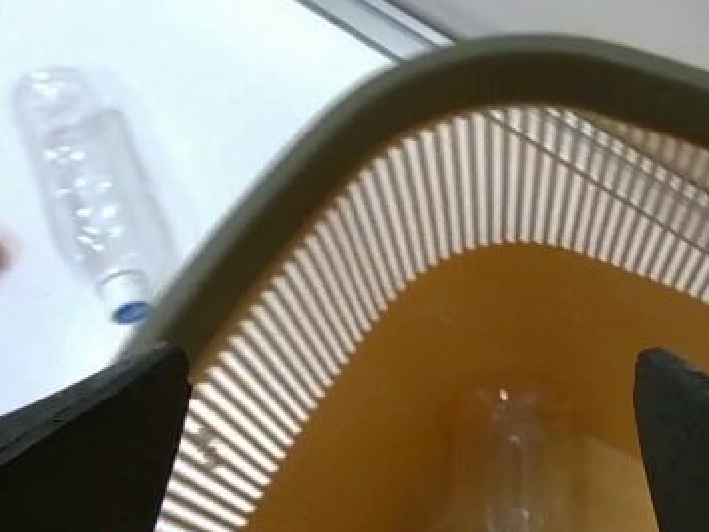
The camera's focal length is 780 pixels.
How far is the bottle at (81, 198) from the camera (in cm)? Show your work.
Actual span: about 7.6 cm
Edge pixels: (46, 212), (145, 174)
Span in pixels = sqrt((145 - 46)^2 + (212 - 174)^2) = 106 px
Distance from the camera = focal length * actual span / span in pixels = 780 * 7.6 / 106 = 55.9 cm
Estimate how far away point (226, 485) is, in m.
0.253
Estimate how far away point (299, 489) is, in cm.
30.6
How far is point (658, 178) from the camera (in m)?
0.264
